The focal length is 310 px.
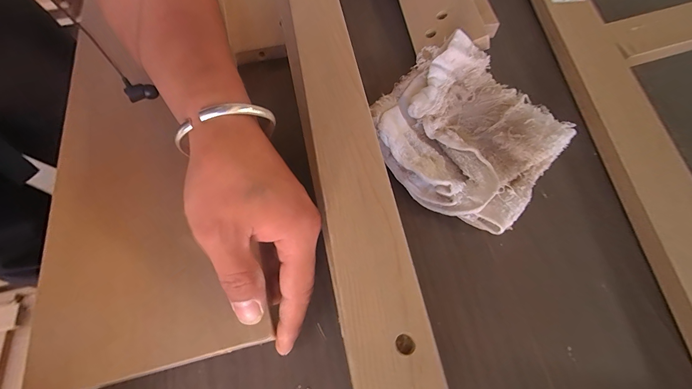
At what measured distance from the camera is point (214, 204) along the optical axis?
17.2 centimetres

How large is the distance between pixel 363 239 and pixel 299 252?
0.04 metres

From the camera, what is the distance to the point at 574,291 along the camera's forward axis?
0.24 m

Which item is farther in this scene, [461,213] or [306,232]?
[461,213]

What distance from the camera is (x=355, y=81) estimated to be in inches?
10.59

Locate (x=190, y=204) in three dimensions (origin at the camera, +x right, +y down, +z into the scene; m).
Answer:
(-0.088, 0.006, 0.177)

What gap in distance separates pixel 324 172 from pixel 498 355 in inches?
7.14

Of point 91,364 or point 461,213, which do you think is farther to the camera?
point 461,213

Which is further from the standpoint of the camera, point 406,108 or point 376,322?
point 406,108

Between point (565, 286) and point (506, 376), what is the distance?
0.282ft

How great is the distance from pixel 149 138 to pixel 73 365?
0.546 ft

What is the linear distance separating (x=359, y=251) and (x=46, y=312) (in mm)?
210

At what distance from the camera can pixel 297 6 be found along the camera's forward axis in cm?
31.4

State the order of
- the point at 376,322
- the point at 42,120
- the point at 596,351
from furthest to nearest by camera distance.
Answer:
1. the point at 42,120
2. the point at 596,351
3. the point at 376,322

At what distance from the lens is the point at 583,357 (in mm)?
227

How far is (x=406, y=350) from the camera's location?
0.18 metres

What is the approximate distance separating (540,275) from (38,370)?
351 millimetres

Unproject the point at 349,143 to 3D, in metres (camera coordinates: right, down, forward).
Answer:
(0.003, -0.040, 0.242)

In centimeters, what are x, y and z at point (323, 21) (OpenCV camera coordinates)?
(-2.2, -16.7, 30.3)

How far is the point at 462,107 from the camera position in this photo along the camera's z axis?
304mm

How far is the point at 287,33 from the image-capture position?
321 mm

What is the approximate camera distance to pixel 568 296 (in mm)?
243

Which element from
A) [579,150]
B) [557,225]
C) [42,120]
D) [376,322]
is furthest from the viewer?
[42,120]
